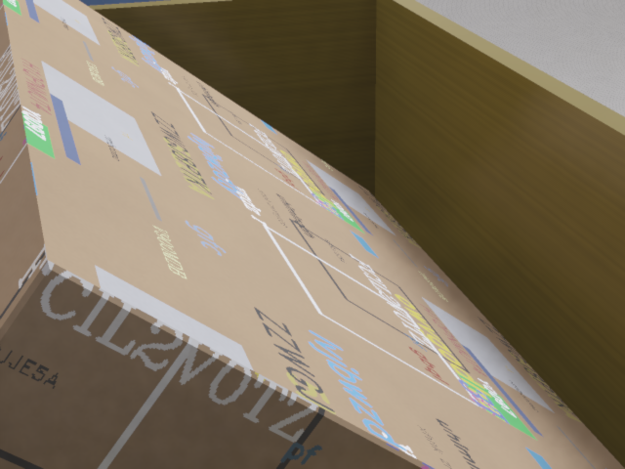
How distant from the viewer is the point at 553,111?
1.263 ft

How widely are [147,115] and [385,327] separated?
97mm

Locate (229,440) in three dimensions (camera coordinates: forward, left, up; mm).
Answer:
(188, 13, -33)

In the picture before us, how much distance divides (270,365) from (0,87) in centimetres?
11.7

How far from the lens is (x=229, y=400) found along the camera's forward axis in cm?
18.5

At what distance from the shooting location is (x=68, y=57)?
0.330 m

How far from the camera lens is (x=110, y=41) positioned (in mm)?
413

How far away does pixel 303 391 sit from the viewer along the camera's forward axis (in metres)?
0.193

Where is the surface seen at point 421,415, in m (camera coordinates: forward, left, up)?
(0.229, -0.021, -0.035)

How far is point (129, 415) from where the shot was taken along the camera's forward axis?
0.596 feet

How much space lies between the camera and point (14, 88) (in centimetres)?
25.8

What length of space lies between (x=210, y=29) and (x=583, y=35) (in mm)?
4009

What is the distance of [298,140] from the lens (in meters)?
0.563

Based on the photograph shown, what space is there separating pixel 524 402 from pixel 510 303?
0.127 m

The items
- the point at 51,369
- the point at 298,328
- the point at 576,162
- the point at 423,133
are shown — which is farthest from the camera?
the point at 423,133

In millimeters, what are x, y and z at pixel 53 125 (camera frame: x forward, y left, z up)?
(245, 54, 23)

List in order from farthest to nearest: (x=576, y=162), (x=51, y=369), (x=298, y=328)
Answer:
(x=576, y=162) → (x=298, y=328) → (x=51, y=369)

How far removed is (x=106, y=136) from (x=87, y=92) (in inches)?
1.43

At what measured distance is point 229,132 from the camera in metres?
0.402

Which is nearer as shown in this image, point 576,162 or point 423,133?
point 576,162

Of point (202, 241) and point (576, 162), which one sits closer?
point (202, 241)

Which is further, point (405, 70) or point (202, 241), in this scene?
point (405, 70)

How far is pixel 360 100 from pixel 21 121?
34.3 cm
